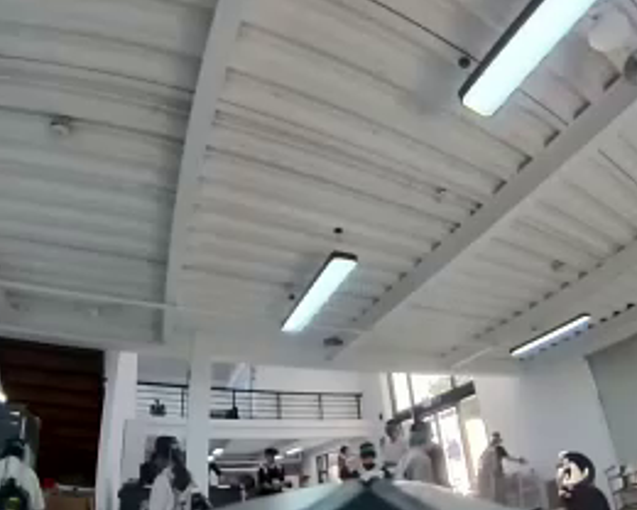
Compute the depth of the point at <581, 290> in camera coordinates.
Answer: 339.8 cm
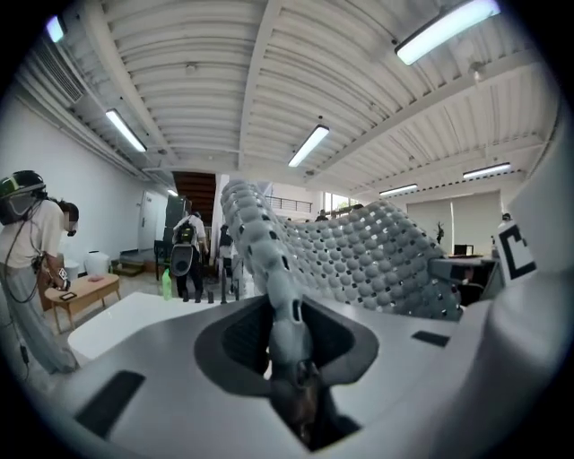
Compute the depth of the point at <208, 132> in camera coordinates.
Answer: 194.7 cm
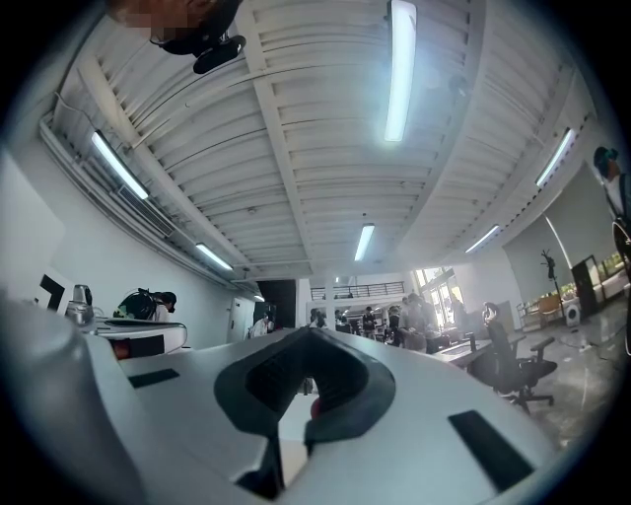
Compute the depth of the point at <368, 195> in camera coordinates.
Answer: 200.4 cm
